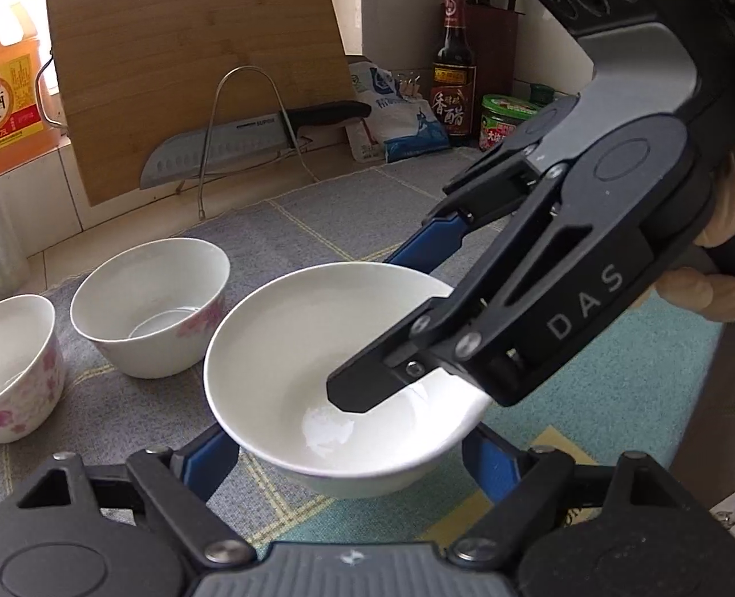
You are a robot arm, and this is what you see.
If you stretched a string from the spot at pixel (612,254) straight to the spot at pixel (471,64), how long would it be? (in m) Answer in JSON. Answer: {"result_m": 0.587}
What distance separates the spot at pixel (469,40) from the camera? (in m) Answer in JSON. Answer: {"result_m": 0.548}
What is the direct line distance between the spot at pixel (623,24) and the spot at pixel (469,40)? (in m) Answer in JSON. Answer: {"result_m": 0.552}
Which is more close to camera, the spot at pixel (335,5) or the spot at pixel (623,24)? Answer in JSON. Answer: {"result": "spot at pixel (623,24)"}
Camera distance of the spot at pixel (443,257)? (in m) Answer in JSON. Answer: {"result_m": 0.191}
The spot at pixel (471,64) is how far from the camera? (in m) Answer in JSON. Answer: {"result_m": 0.546}
